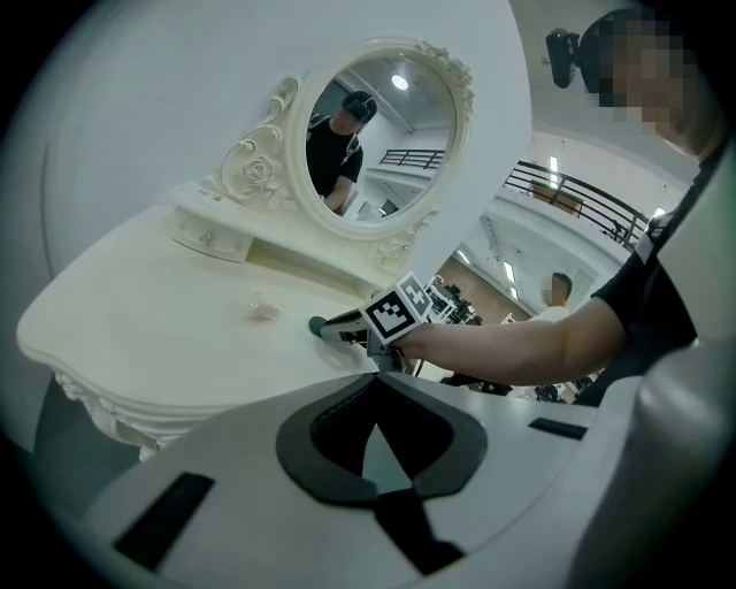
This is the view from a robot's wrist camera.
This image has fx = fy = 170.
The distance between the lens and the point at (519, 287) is 3.29 m.
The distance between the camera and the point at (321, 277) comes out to 0.54 m.
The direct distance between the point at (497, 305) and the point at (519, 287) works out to 0.67 m.
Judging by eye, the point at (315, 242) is 0.49 m from the camera.
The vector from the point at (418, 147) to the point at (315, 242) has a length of 4.97 m.
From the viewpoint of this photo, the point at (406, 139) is 3.87 m away.
